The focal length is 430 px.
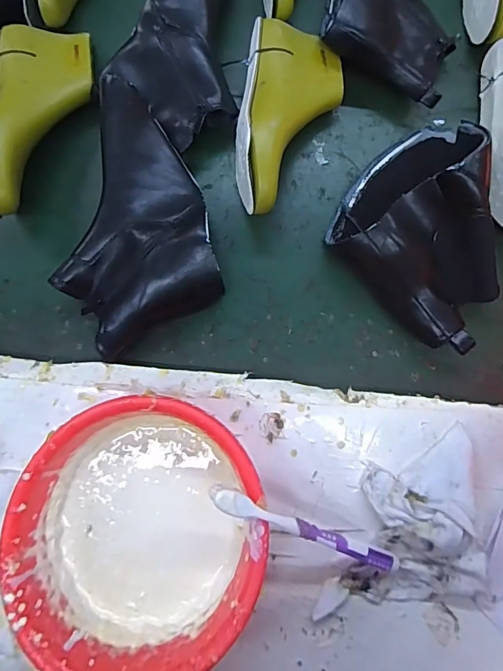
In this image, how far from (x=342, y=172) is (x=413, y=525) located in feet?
1.179

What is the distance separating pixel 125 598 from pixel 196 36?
551 mm

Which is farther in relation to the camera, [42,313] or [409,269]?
[42,313]

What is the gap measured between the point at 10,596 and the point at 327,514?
0.253 meters

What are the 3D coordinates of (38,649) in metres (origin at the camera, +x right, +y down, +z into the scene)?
(-0.147, 0.207, 0.365)

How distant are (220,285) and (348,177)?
206 millimetres

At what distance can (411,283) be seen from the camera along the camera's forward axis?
0.431m

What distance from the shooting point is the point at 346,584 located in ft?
1.389

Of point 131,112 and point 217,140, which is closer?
point 131,112

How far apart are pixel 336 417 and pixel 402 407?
0.065 metres

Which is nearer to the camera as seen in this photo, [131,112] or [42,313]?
[131,112]

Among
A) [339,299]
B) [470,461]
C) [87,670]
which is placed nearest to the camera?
[87,670]

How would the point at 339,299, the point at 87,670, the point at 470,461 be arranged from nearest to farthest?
the point at 87,670, the point at 470,461, the point at 339,299

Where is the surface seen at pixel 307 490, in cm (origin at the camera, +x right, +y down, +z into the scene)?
(5.3, 13.1, 43.6)

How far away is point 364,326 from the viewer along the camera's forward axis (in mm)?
468

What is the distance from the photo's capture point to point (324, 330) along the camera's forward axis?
0.470 m

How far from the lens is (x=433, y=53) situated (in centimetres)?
44.5

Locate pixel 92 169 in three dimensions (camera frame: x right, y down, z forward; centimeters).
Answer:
(-19.3, -20.6, 49.1)

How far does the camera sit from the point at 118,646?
1.282 feet

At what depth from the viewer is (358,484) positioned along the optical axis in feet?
1.414

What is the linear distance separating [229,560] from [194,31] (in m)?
0.531

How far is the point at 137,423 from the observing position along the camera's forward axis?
41.2 cm

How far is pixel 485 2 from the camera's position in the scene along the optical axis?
44.4 cm
